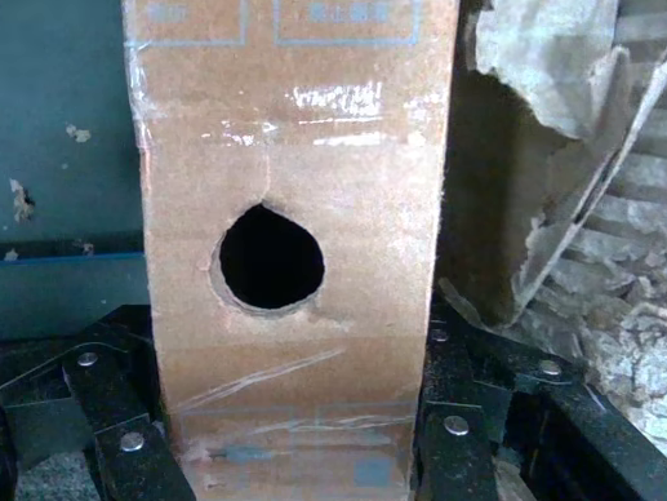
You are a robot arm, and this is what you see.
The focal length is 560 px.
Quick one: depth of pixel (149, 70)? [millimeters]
About 83 mm
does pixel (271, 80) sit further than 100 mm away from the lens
No
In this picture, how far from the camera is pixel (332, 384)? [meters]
About 0.107 m
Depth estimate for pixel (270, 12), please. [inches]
About 3.3 in
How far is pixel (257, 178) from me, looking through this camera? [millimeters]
About 91 mm
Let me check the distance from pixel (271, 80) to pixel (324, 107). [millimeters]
About 9 mm
